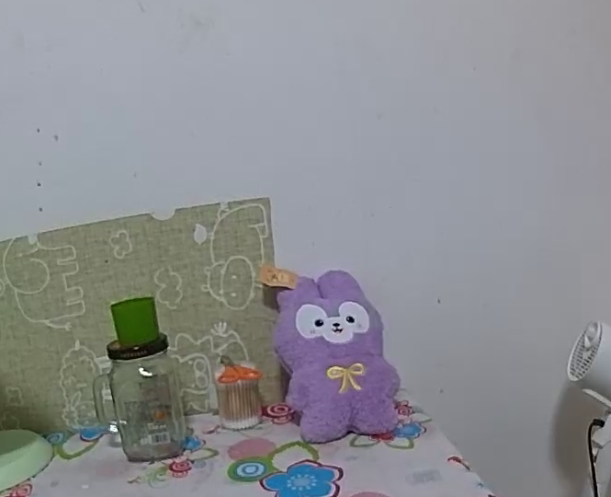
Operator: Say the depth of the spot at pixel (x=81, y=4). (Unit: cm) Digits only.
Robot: 69.1
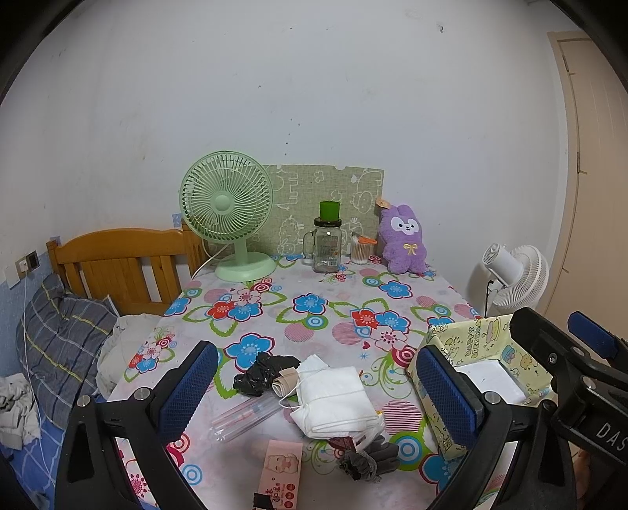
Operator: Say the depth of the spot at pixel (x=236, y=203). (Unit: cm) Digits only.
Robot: 47.7
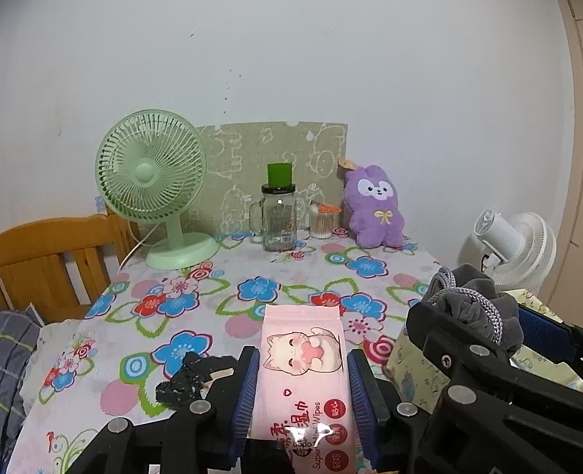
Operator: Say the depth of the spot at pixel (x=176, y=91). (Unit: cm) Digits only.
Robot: 58.6
